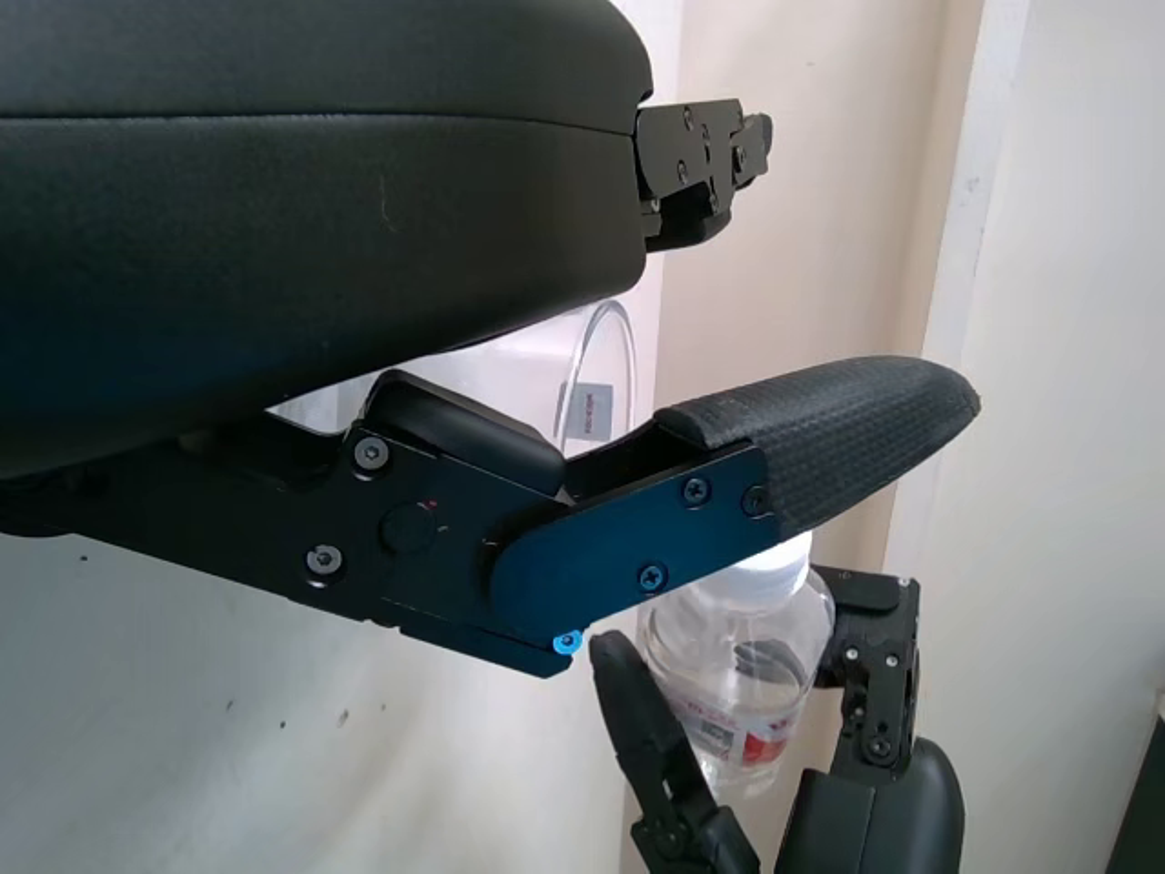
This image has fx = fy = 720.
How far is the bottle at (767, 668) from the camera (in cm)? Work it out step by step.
Actual span ≈ 5.2 cm
Edges: (673, 710), (826, 643)
Span in pixels = √((826 - 673)² + (710 - 643)²) = 167 px
Distance from the camera = focal length × actual span / span in pixels = 720 × 5.2 / 167 = 22.4 cm
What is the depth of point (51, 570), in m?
0.131
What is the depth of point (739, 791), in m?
0.242
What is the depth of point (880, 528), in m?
0.707
